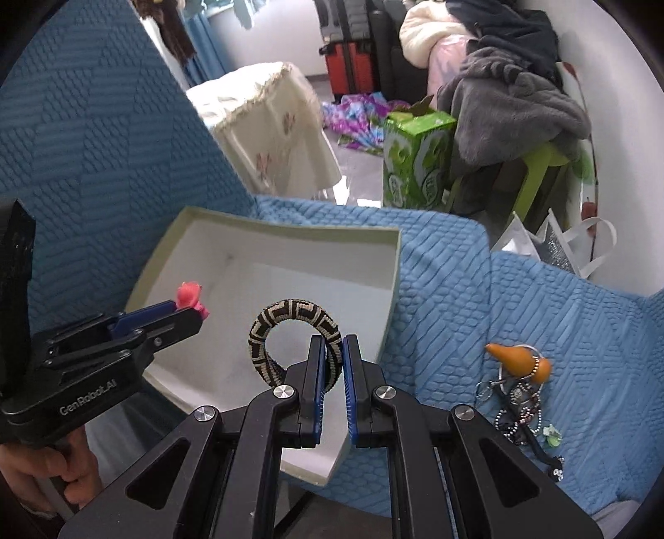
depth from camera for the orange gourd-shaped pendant roughly 18.2 centimeters
